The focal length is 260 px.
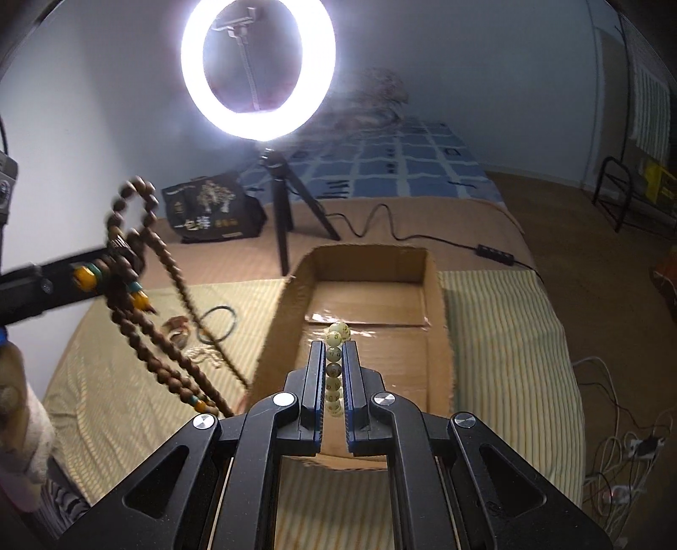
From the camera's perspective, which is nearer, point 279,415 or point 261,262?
point 279,415

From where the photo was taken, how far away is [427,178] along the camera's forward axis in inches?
24.84

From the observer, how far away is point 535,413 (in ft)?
0.636

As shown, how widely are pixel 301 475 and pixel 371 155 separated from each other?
89.4 cm

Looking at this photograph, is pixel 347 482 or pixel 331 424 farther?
pixel 331 424

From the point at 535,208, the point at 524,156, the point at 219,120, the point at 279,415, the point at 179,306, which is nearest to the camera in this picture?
the point at 279,415

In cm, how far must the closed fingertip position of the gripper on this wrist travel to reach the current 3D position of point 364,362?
16.7

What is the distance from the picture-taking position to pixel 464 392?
0.234 metres

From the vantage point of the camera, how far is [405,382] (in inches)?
10.08

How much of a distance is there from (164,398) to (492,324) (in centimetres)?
44.6

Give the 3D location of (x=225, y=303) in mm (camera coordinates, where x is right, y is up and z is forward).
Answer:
(-171, -36, 390)

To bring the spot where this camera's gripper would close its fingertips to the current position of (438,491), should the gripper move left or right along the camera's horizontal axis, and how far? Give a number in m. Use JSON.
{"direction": "right", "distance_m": 0.023}

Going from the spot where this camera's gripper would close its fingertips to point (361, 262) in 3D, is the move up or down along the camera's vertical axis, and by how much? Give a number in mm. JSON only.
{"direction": "up", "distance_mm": 62}

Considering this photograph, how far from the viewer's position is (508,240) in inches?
15.79

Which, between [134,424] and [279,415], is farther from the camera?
[134,424]

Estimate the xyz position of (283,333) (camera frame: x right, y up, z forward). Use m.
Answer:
(-0.055, -0.058, 0.282)

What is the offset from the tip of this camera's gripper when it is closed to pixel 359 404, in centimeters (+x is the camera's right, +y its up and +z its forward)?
(0.8, -0.3, -5.2)

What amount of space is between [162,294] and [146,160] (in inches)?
20.03

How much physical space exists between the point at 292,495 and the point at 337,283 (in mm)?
282

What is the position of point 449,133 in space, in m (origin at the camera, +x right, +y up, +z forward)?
(0.544, 0.692, 0.986)

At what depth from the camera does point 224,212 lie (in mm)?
484

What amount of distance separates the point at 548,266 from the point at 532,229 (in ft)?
0.808

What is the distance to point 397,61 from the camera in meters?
1.004

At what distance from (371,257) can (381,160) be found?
573 millimetres

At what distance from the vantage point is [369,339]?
301 mm

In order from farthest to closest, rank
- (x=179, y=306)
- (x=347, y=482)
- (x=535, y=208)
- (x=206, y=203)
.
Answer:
(x=535, y=208), (x=206, y=203), (x=179, y=306), (x=347, y=482)

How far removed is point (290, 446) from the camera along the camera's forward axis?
0.219 ft
